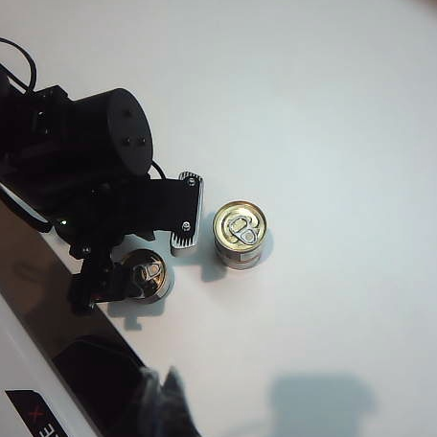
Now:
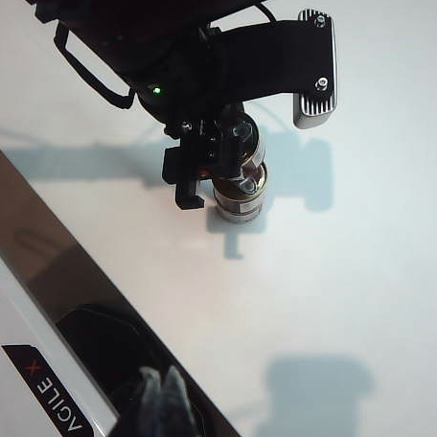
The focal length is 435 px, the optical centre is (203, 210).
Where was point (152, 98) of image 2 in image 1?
moved
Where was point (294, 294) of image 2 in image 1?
[292, 341]
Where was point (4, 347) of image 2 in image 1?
[7, 392]
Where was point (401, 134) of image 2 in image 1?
[393, 184]
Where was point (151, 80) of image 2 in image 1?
moved
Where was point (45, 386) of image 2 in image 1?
[47, 433]
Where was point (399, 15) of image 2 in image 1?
[390, 70]
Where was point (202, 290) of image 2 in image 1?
[202, 336]
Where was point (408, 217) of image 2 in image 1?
[402, 265]
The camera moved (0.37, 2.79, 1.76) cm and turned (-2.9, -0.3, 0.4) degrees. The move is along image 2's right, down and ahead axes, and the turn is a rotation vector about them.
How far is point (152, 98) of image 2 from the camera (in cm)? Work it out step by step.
In image 1: it moved, so can't triangulate
Depth: about 27.0 cm
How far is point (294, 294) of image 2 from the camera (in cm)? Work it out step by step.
In image 1: (292, 341)
Lens distortion: small
Corrected for the turn = (292, 341) rotated by (2.9, 0.3, -0.4) degrees = (294, 317)
Disparity in y = 317 - 294 = 23 px
Pixels from centre = 317 - 210 = 107 px
Depth = (focal length * move down - pixels from centre * move ahead) / disparity = (435 * 2.79 - 107 * 1.76) / 23 = (1213.65 - 188.32) / 23 = 1025.33 / 23 = 44.6 cm
